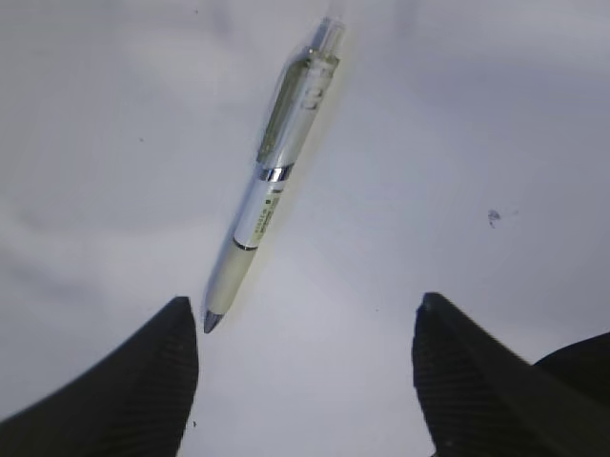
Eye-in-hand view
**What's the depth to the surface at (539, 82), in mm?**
173 millimetres

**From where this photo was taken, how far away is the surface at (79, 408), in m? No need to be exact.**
0.07 metres

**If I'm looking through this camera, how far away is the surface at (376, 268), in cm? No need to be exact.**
21 centimetres

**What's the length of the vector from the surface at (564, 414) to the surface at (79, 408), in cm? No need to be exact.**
7 centimetres

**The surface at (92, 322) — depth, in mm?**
230 millimetres

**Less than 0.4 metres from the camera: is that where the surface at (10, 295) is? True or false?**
true

